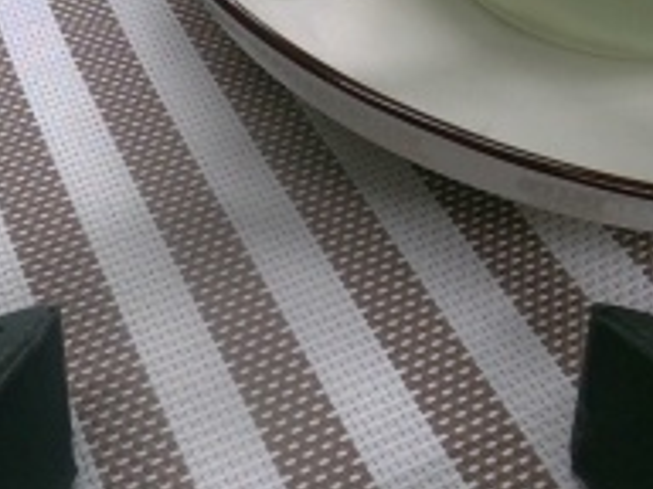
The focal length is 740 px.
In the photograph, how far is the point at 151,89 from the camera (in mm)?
141

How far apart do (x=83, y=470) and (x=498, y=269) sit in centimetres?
7.2

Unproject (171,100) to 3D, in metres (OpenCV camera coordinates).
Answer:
(-0.030, -0.027, 0.140)

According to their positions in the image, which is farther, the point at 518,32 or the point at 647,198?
the point at 518,32

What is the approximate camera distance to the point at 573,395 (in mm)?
112

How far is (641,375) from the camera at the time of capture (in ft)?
0.271

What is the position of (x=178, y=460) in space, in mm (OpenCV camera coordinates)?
(-21, 30, 100)

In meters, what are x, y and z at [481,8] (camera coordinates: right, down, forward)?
(0.031, -0.049, 0.162)

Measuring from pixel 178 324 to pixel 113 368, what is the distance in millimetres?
12

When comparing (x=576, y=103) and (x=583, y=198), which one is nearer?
(x=583, y=198)

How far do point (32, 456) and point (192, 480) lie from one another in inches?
1.14

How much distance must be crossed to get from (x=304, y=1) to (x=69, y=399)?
0.093 metres

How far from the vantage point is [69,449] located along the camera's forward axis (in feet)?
0.321

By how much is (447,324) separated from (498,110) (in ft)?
0.156

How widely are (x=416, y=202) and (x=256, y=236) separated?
0.028 meters

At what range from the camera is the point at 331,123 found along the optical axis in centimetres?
13.9

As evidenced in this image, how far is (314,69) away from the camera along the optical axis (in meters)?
0.100

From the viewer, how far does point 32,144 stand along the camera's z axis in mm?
131

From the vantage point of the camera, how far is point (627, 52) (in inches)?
5.60

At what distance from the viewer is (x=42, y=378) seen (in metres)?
0.080

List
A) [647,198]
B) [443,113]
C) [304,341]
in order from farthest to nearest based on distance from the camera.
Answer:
[443,113]
[304,341]
[647,198]

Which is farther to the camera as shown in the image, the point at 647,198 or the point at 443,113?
the point at 443,113

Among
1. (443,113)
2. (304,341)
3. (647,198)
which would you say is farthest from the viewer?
(443,113)
